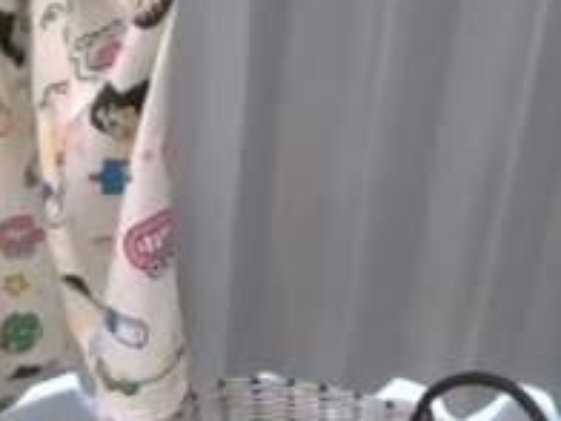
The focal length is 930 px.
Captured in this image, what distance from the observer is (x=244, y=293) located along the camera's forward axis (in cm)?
151.3

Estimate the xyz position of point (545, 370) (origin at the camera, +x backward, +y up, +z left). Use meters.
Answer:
(-1.745, -0.299, -0.486)

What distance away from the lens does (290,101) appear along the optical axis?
135.9 centimetres

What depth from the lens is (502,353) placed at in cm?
170.5

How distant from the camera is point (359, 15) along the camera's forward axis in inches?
51.70

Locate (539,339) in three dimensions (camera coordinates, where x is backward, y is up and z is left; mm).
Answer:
(-1706, -235, -463)

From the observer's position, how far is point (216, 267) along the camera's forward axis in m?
1.471

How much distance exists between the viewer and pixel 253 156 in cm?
138.3

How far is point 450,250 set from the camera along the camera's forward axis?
1.560 metres

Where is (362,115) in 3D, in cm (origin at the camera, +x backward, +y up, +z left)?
(-139.3, 13.5, -11.5)

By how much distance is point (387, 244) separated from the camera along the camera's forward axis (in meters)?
1.529

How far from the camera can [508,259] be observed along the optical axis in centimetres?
159.2
